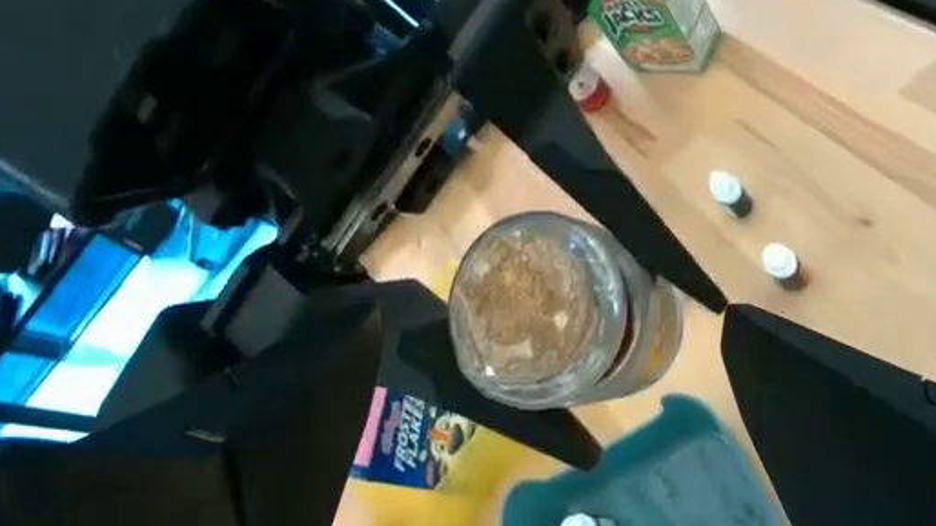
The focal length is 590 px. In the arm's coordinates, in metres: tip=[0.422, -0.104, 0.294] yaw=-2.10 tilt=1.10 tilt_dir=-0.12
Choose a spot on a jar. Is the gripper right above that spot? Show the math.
Jar: pixel (543, 319)
Going straight down, the gripper lands at: (563, 334)
Gap right in the picture ≈ -0.003 m
Gap up in the picture ≈ 0.003 m
Picture right, in the arm's axes = (cos(yaw), sin(yaw)) = (cos(-2.10), sin(-2.10)) = (-0.505, -0.863)
Picture up, in the arm's axes = (-sin(yaw), cos(yaw)) = (0.863, -0.505)
Move = gap right × picture right + gap up × picture up = -0.003 × (-0.505, -0.863) + 0.003 × (0.863, -0.505) = (0.004, 0.001) m
Goal = tip + move = (0.422, -0.104) + (0.004, 0.001) = (0.426, -0.103) m
Length of the move = √(0.004² + 0.001²) = 0.004 m
Lined up (within 0.02 m)? 0.004 < 0.02, so yes
